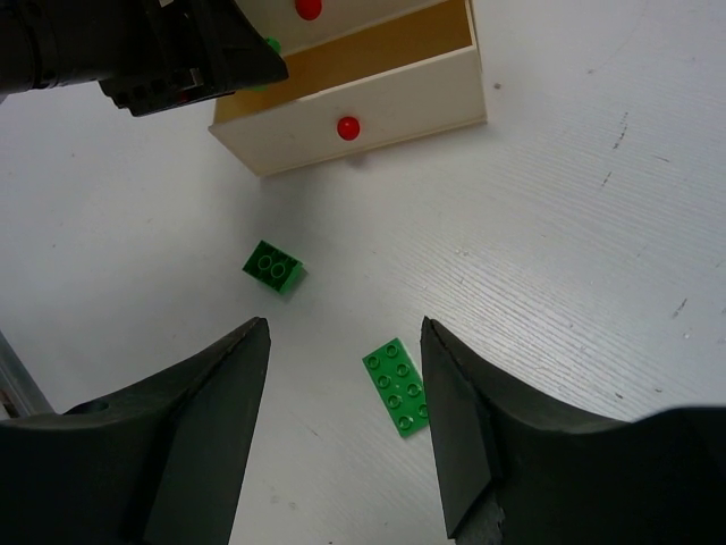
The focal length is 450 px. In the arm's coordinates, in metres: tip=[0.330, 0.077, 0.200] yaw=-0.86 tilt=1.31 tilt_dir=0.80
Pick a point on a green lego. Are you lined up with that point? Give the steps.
Green lego: at (389, 366)
Going straight down, the gripper lands at: (441, 403)
Offset right in the picture ≈ -0.036 m
Offset up in the picture ≈ 0.027 m
Picture right, in the arm's axes = (cos(yaw), sin(yaw)) = (cos(-0.86), sin(-0.86)) = (0.652, -0.758)
Picture up, in the arm's axes = (-sin(yaw), cos(yaw)) = (0.758, 0.652)
Move = offset right × picture right + offset up × picture up = -0.036 × (0.652, -0.758) + 0.027 × (0.758, 0.652) = (-0.003, 0.045) m
New position = tip + move = (0.330, 0.077) + (-0.003, 0.045) = (0.327, 0.122) m
Distance to move = √((-0.003)² + 0.045²) = 0.045 m
Lined up (within 0.02 m)? 0.045 ≥ 0.02, so no
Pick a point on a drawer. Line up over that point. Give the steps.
Drawer: at (414, 85)
Going straight down, the gripper lands at: (441, 403)
Offset right in the picture ≈ 0.006 m, after correcting for the viewing angle (in raw pixels, the point is left of the landing spot)
Offset up in the picture ≈ 0.223 m
Picture right, in the arm's axes = (cos(yaw), sin(yaw)) = (cos(-0.86), sin(-0.86)) = (0.652, -0.758)
Picture up, in the arm's axes = (-sin(yaw), cos(yaw)) = (0.758, 0.652)
Move = offset right × picture right + offset up × picture up = 0.006 × (0.652, -0.758) + 0.223 × (0.758, 0.652) = (0.173, 0.141) m
New position = tip + move = (0.330, 0.077) + (0.173, 0.141) = (0.503, 0.218) m
Distance to move = √(0.173² + 0.141²) = 0.223 m
Lined up before moving (within 0.02 m)? 0.223 ≥ 0.02, so no
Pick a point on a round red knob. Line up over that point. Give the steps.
Round red knob: at (348, 125)
Going straight down, the gripper lands at: (441, 403)
Offset right in the picture ≈ -0.054 m
Offset up in the picture ≈ 0.218 m
Picture right, in the arm's axes = (cos(yaw), sin(yaw)) = (cos(-0.86), sin(-0.86)) = (0.652, -0.758)
Picture up, in the arm's axes = (-sin(yaw), cos(yaw)) = (0.758, 0.652)
Move = offset right × picture right + offset up × picture up = -0.054 × (0.652, -0.758) + 0.218 × (0.758, 0.652) = (0.130, 0.183) m
New position = tip + move = (0.330, 0.077) + (0.130, 0.183) = (0.460, 0.260) m
Distance to move = √(0.130² + 0.183²) = 0.224 m
Lined up before moving (within 0.02 m)? 0.224 ≥ 0.02, so no
